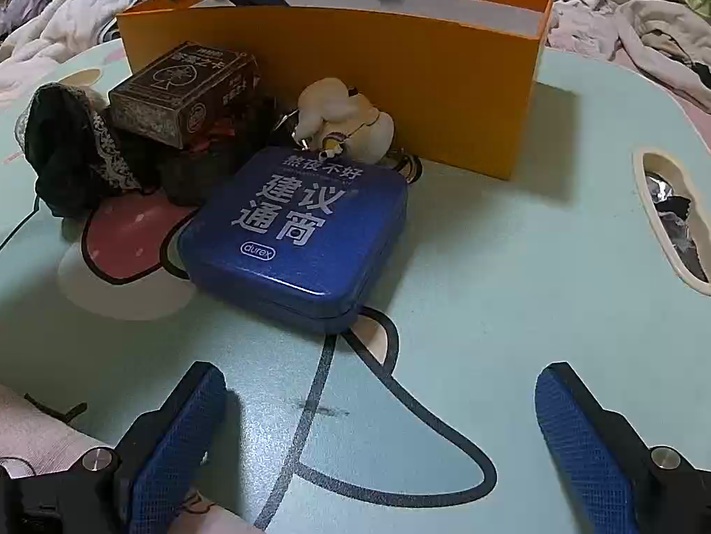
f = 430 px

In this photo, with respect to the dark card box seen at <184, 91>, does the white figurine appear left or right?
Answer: Right.
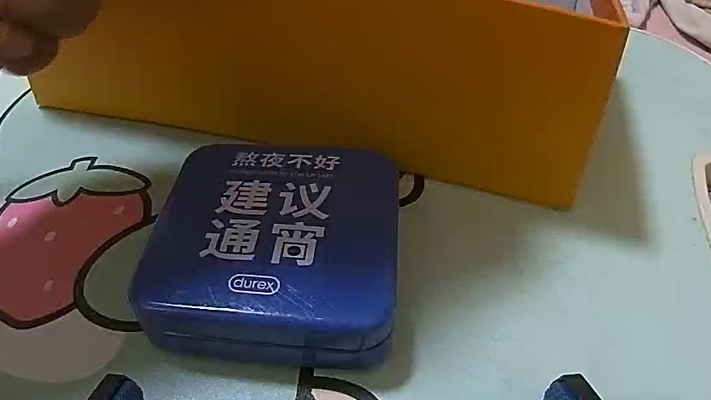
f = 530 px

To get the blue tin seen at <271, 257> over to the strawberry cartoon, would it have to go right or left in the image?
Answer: Left.
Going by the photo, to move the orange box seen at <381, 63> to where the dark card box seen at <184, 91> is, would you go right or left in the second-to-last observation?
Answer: Left.
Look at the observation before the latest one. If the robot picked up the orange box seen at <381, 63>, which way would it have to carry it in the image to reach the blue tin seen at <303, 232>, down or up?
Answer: Down.
